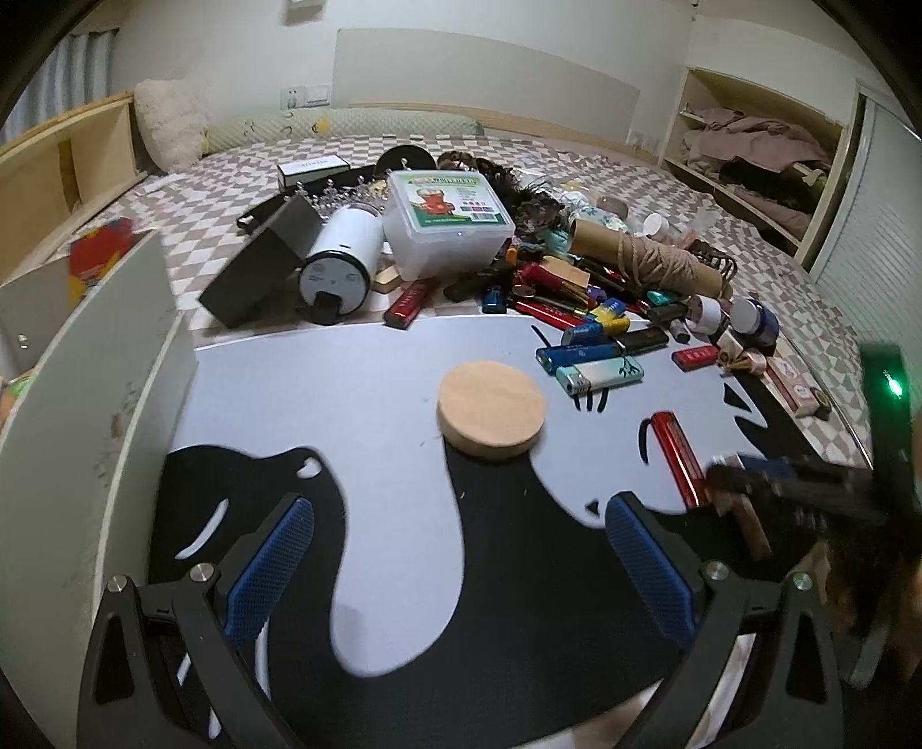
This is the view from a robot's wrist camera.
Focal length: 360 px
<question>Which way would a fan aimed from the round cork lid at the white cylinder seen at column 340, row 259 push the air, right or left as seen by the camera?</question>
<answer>Left.</answer>
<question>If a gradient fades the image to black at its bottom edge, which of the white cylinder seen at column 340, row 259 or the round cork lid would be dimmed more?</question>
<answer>The round cork lid.</answer>
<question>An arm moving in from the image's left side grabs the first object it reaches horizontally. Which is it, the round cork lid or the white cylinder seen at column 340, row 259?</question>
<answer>The white cylinder.</answer>
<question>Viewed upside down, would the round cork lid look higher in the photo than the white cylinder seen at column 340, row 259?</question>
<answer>Yes.</answer>
